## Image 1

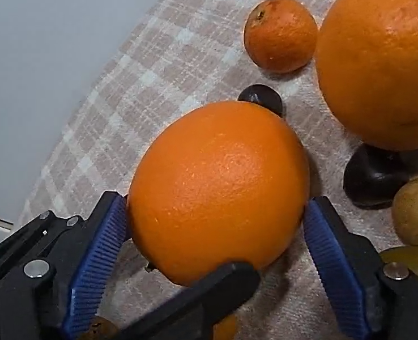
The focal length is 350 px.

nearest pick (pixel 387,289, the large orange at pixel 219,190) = pixel 387,289
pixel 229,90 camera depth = 19.2 centimetres
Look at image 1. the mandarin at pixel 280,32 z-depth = 15.0 centimetres
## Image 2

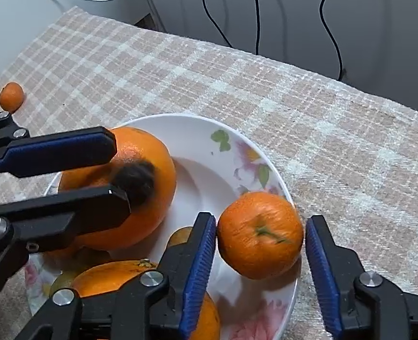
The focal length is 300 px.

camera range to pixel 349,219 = 16.2 centimetres
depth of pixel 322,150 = 18.9 centimetres
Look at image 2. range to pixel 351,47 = 36.4 centimetres
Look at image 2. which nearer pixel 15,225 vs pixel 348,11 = pixel 15,225
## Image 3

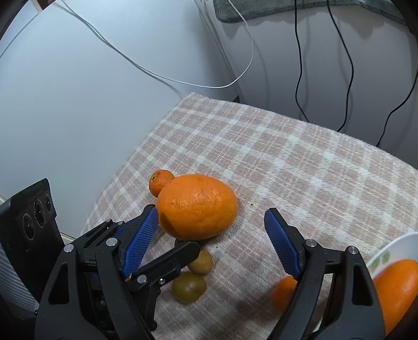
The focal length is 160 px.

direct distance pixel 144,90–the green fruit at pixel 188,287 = 33.5 centimetres
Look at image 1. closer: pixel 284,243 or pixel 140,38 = pixel 284,243
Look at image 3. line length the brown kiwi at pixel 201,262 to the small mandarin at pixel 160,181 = 10.9 centimetres
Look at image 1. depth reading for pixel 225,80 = 19.7 centimetres
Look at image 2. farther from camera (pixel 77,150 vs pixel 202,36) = pixel 202,36
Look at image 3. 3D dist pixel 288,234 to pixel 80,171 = 34.7 centimetres
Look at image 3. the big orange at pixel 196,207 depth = 11.9 centimetres
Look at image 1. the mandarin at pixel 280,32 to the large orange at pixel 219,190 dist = 8.7 centimetres
